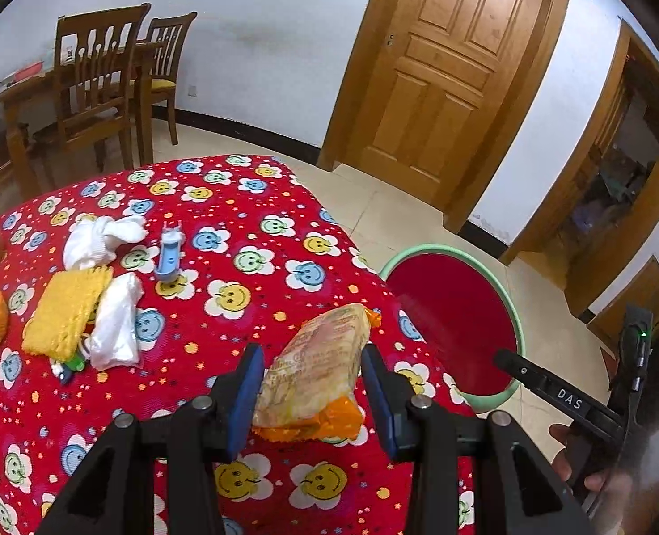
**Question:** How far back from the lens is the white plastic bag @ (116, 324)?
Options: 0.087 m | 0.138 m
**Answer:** 0.138 m

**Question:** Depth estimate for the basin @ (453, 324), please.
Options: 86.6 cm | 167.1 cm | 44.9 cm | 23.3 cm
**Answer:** 44.9 cm

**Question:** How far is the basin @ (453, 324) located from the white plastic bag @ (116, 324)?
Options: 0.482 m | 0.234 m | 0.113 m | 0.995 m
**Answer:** 0.482 m

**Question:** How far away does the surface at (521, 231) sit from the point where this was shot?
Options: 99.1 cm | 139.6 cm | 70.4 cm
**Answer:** 139.6 cm

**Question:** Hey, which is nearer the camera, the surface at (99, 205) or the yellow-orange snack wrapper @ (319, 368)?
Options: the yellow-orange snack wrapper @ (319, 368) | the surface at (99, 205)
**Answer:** the yellow-orange snack wrapper @ (319, 368)

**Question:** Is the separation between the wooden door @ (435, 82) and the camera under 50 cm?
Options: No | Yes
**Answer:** No

